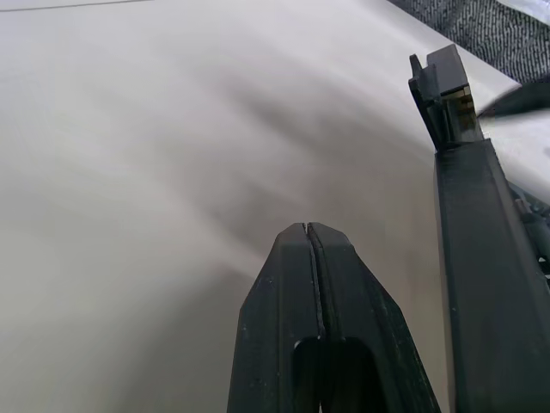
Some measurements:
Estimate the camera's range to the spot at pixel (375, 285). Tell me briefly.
Estimated at 2.6 inches.

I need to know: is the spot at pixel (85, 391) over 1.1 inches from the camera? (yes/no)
yes

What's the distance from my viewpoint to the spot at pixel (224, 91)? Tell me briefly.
Its depth is about 6.5 inches.

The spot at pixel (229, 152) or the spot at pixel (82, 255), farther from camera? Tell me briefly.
The spot at pixel (229, 152) is deeper.

